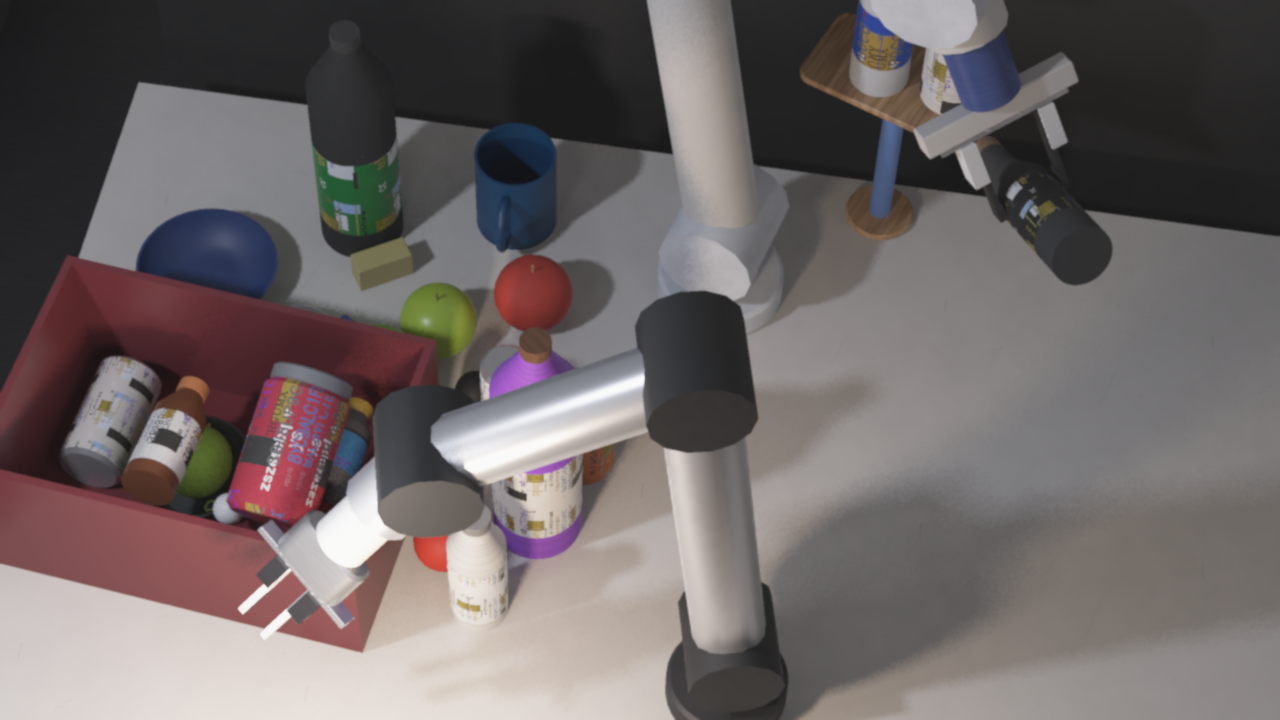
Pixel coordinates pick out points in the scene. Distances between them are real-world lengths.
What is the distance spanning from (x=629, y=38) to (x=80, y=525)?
866 millimetres

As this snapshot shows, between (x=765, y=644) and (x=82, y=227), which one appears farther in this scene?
(x=82, y=227)

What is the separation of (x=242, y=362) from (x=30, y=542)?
0.282m

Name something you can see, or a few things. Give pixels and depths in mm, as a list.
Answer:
- block (381,264): 2897 mm
- can (110,421): 2735 mm

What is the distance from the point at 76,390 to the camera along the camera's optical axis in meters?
2.817

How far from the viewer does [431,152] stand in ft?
9.937

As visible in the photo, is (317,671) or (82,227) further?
(82,227)

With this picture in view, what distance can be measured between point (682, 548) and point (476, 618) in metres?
0.339

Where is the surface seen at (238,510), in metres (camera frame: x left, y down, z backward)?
(0.377, 0.141, -2.594)

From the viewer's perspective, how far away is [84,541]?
103.62 inches

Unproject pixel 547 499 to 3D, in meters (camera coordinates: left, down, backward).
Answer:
(0.089, 0.134, -2.645)

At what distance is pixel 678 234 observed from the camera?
2790 millimetres

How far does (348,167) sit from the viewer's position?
2.817 m

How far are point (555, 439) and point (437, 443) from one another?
11.1 cm

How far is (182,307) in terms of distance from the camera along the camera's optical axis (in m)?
2.730

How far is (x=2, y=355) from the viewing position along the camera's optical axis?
3983mm

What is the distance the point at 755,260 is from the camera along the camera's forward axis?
9.205ft
